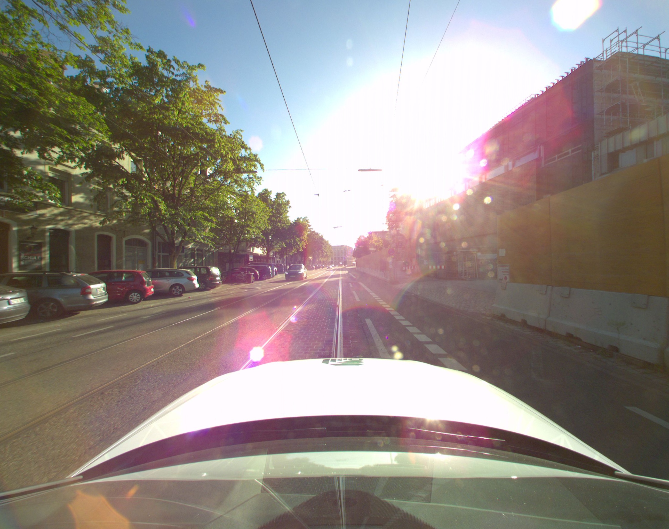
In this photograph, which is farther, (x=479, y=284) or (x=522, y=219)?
(x=479, y=284)

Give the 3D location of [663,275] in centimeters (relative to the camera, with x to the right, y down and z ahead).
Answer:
(473, 18, 365)

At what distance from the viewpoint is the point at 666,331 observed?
3593mm

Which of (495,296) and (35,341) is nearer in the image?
(35,341)

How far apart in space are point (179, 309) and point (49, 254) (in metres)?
10.3

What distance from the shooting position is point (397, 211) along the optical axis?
60.3 m

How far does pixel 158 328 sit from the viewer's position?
234 inches

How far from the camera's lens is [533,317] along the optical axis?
594 centimetres

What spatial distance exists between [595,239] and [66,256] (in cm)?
2209

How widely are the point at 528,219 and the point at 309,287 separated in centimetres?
1256

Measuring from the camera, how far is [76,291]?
27.4ft

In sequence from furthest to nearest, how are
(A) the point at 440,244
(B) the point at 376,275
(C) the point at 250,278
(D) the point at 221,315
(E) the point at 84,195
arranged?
(A) the point at 440,244 → (B) the point at 376,275 → (C) the point at 250,278 → (E) the point at 84,195 → (D) the point at 221,315

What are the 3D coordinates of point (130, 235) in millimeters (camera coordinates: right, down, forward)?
(-14985, -1960, 17987)

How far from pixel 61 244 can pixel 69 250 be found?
509mm

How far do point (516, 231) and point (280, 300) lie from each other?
340 inches

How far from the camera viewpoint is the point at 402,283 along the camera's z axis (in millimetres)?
20165

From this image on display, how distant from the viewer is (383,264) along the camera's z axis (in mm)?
24547

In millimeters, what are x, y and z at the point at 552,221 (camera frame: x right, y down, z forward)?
(4770, -911, 5586)

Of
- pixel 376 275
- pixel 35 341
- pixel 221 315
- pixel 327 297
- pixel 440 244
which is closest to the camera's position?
pixel 35 341

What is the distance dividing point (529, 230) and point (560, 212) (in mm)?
948

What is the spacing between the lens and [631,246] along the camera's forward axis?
407cm

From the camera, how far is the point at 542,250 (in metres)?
5.90

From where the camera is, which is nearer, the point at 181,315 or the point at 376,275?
the point at 181,315
